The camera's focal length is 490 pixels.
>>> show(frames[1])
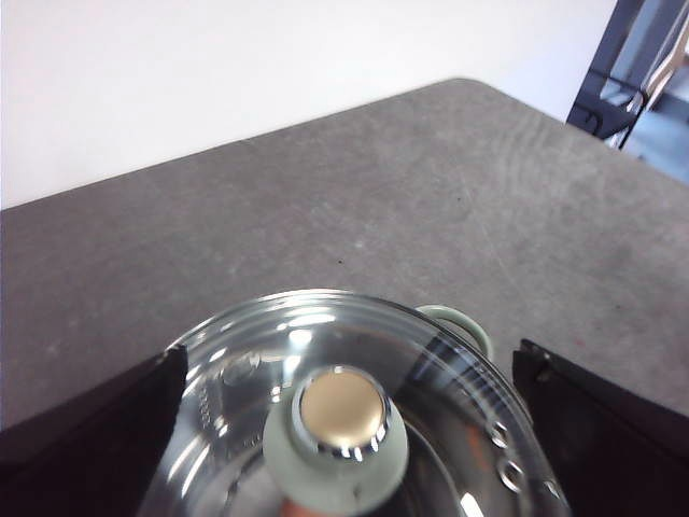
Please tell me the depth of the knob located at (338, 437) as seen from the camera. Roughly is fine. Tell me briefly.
Close to 22 cm.
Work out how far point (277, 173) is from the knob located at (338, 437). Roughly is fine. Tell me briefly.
Around 53 cm, point to point.
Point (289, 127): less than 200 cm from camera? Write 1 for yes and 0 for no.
1
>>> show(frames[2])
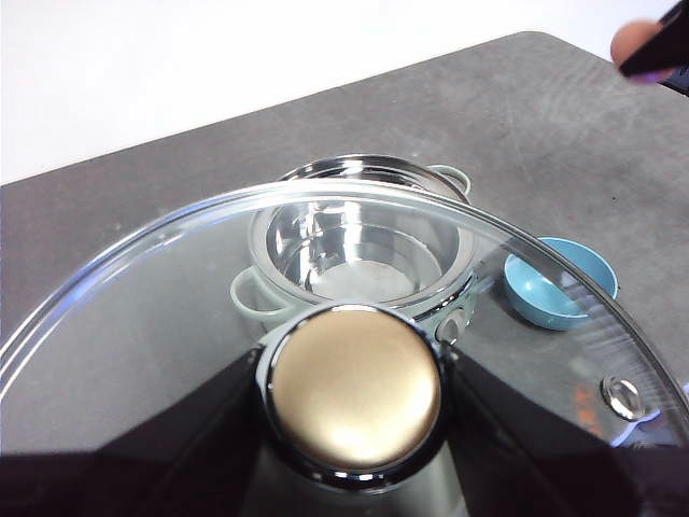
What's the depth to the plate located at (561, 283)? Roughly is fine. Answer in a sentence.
It's 18 cm away.
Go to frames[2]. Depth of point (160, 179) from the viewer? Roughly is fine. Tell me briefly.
About 79 cm.
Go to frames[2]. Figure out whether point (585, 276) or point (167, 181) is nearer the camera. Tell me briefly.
Closer: point (585, 276)
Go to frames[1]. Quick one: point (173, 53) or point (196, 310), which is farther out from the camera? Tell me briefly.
Point (173, 53), by depth.
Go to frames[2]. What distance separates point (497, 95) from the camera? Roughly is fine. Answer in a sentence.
Its depth is about 95 cm.
